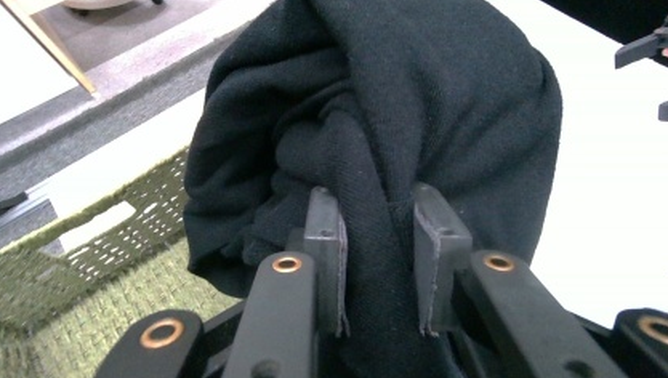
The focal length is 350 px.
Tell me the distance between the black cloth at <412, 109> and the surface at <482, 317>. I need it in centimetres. 5.6 centimetres
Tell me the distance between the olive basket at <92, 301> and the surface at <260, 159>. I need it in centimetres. 34.6 centimetres
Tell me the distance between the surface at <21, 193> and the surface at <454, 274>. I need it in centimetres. 140.5 centimetres
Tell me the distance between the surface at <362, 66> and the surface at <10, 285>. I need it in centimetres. 38.5 centimetres
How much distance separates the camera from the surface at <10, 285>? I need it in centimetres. 30.9 centimetres
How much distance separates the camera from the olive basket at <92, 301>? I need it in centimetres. 37.1 centimetres
